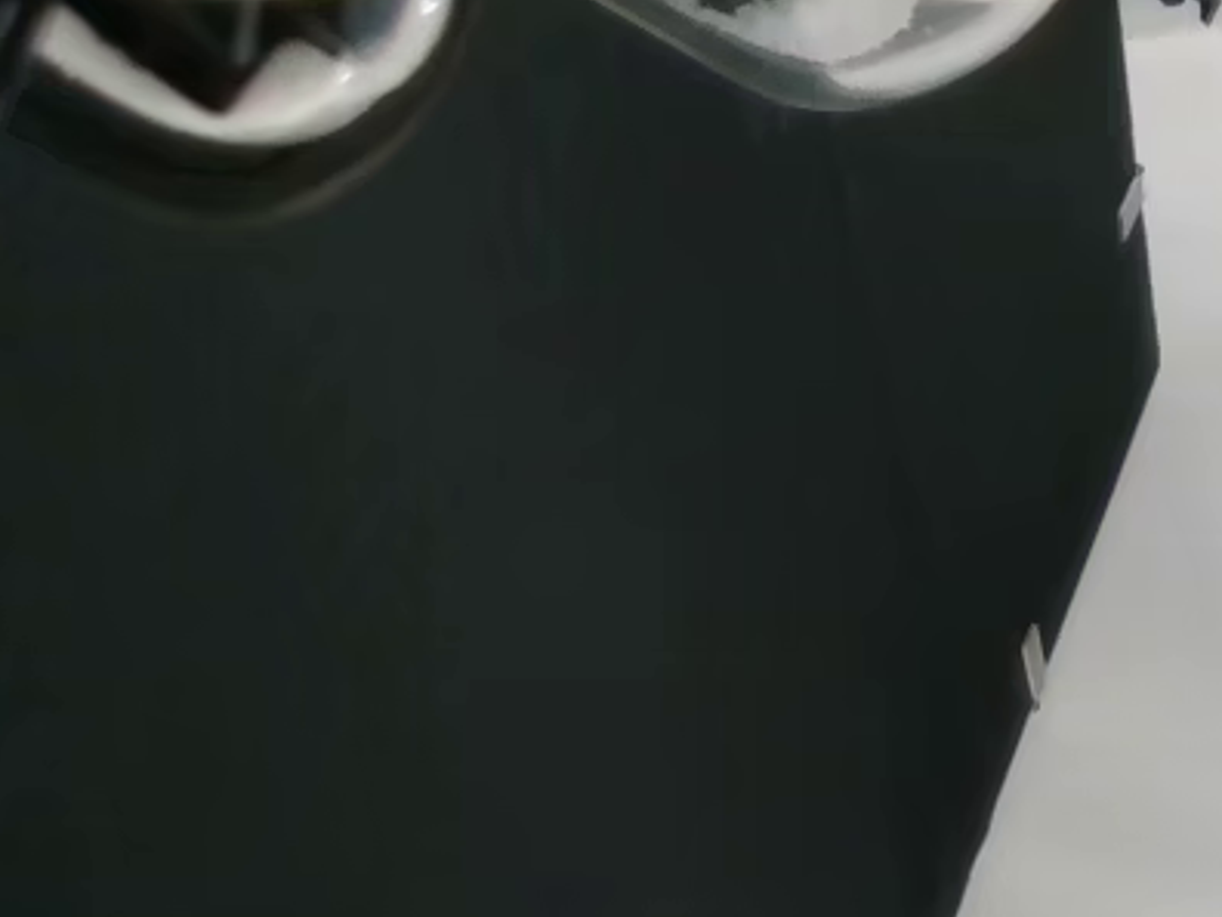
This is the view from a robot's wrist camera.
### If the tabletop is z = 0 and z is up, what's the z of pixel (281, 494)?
0.0 centimeters.

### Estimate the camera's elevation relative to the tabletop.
28.2 centimeters.

